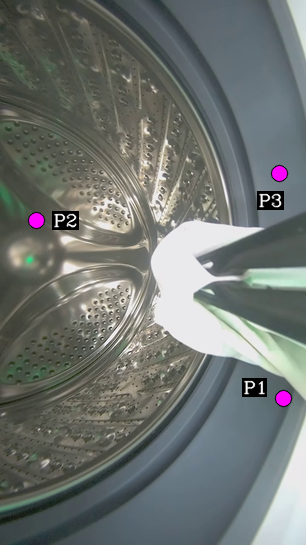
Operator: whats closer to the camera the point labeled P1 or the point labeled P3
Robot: the point labeled P1
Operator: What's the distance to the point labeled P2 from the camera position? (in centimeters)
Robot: 29.5 centimeters
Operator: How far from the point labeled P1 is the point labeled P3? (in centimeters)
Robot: 15.8 centimeters
